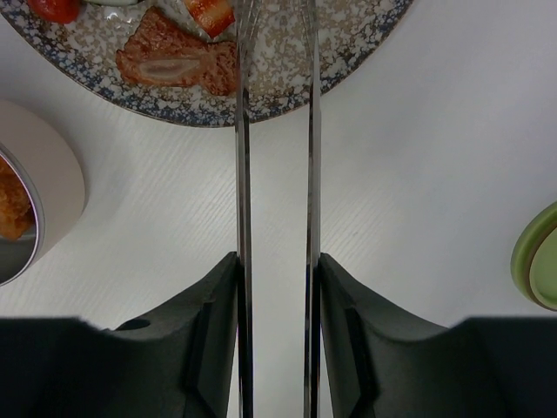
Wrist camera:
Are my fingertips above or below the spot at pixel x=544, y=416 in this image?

In the image, the fingertips are above the spot at pixel x=544, y=416.

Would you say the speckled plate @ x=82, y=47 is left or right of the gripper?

That's left.

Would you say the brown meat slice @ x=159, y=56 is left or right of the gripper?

That's left.

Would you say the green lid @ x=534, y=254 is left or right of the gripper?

That's right.

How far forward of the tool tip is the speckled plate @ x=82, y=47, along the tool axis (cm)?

Roughly 13.0 centimetres ahead of the tips.

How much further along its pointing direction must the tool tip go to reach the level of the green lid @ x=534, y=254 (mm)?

Approx. 71 millimetres.

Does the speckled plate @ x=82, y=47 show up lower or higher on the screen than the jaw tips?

In the photo, the speckled plate @ x=82, y=47 appears higher than the jaw tips.

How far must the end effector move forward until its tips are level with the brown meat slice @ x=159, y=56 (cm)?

Estimated 12.4 centimetres.

